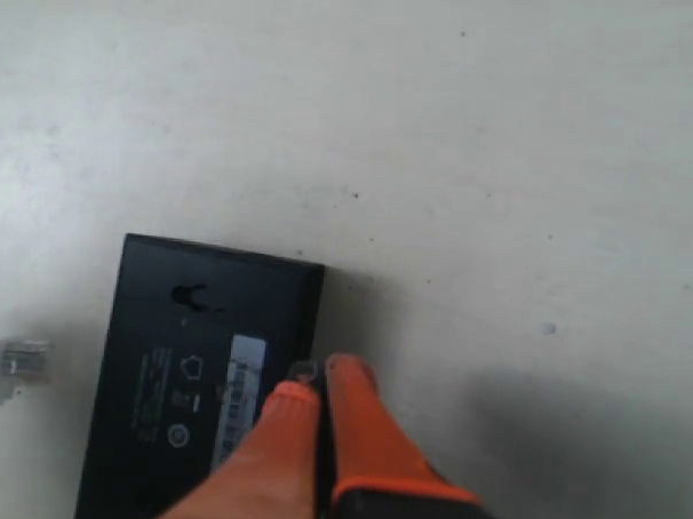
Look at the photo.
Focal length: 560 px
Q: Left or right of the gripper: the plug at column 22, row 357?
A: left
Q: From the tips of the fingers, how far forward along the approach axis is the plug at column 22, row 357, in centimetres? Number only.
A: 6.0
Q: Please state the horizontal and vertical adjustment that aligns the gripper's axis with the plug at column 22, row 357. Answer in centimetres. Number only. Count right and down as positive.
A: -9.8, 2.5
